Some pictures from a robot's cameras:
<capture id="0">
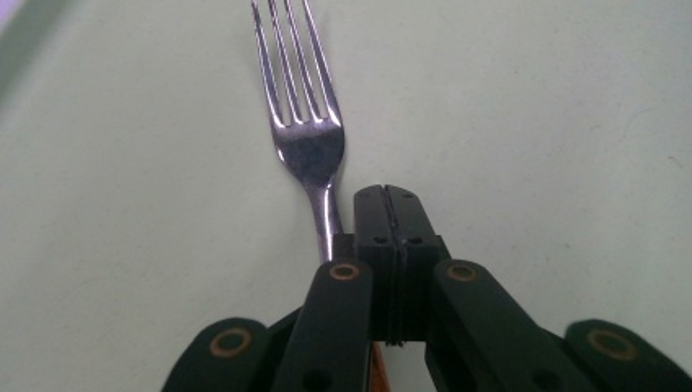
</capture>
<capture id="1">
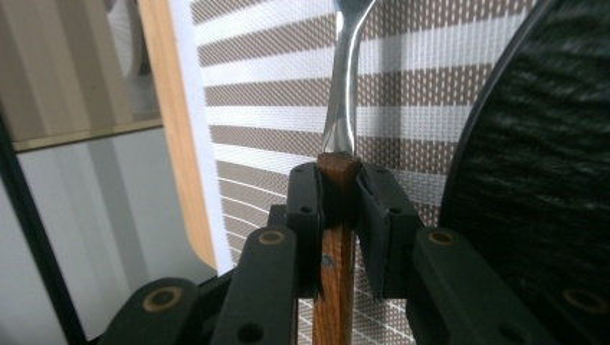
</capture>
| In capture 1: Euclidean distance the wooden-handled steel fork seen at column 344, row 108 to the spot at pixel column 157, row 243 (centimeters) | 125.9 |
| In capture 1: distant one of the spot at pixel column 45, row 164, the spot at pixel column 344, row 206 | spot at pixel column 45, row 164 |
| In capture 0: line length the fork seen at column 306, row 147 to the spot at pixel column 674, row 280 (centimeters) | 13.0 |
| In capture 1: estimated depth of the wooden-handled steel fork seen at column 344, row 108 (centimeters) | 9.2 |
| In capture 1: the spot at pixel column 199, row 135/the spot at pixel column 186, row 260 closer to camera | spot at pixel column 199, row 135 |
